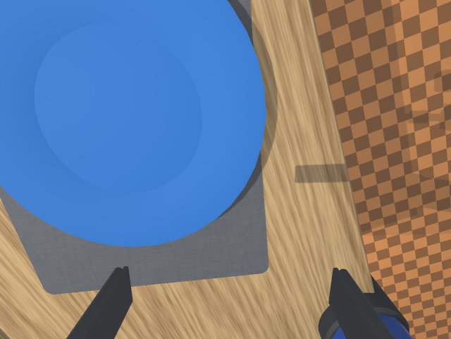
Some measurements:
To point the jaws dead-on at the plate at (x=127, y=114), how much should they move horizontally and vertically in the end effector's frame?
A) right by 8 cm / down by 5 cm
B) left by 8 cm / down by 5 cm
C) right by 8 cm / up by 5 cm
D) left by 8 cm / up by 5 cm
D
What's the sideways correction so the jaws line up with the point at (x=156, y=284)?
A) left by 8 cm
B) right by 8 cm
A
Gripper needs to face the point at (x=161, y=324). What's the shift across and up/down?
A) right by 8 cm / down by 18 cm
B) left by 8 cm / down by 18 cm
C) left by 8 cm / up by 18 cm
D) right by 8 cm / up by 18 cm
B
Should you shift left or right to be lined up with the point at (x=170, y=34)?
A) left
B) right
A
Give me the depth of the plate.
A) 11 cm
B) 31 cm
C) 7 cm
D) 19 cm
D
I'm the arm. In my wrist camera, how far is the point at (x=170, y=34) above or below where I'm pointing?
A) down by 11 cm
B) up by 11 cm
B
